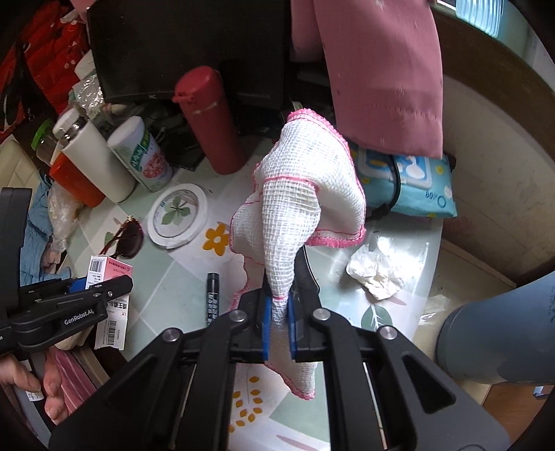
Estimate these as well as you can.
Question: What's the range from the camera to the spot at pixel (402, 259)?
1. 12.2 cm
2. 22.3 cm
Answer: 2

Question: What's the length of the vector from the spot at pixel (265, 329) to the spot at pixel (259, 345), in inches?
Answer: 0.3 in.

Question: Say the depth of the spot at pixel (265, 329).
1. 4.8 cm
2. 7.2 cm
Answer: 2

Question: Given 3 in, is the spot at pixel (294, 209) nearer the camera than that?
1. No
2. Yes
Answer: 1

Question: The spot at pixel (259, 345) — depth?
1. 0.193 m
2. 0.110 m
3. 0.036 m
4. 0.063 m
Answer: 4

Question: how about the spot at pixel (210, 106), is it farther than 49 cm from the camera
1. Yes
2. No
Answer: 2

